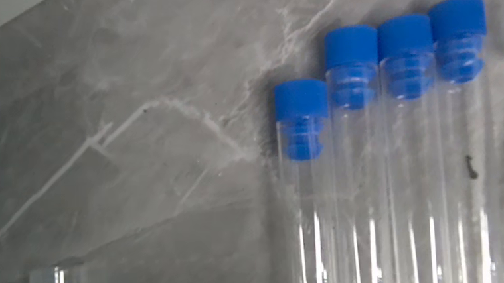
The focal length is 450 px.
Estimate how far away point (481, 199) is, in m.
0.132
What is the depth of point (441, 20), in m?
0.129
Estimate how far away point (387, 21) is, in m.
0.130
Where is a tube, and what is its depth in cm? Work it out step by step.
Pixel: (460, 28)
Endpoints: (450, 277), (499, 273)
Size in pixels = sqrt((499 - 450)^2 + (277 - 273)^2) = 49 px
True size: about 1.4 cm
Depth = focal length * true size / size in pixels = 450 * 1.4 / 49 = 12.9 cm
